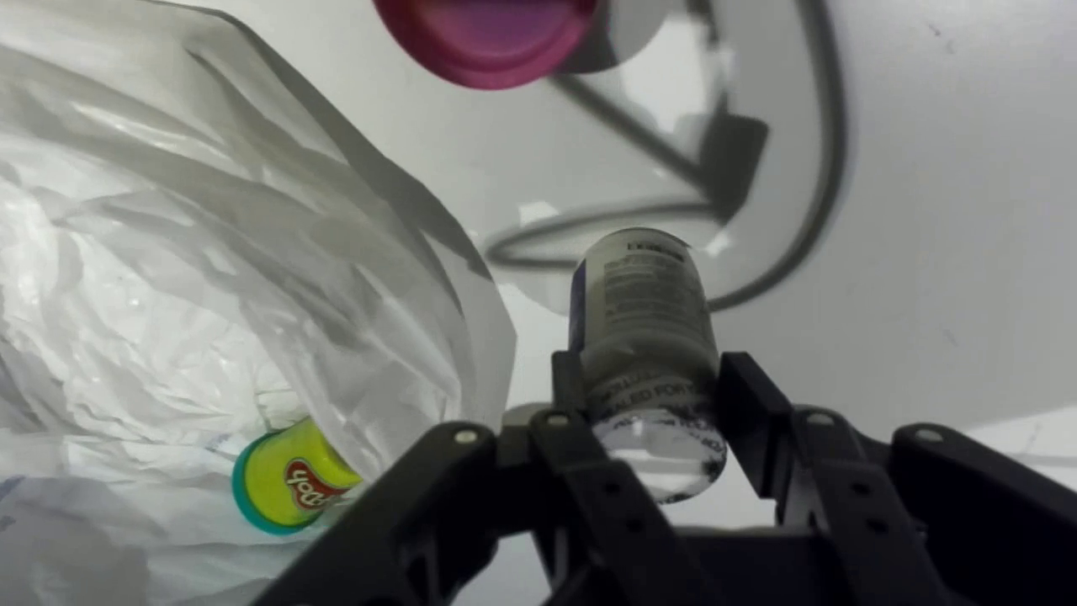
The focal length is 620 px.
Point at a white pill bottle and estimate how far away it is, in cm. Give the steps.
Position in the image: (647, 295)
Edges: (616, 230), (679, 500)
Apparent size = √((679 - 616)² + (500 - 230)²) = 277 px
Real size ≈ 8.8 cm
Depth = focal length · real size / apparent size = 620 · 8.8 / 277 = 19.7 cm
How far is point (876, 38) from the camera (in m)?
0.17
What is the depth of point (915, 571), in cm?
7.7
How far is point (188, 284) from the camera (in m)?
0.27
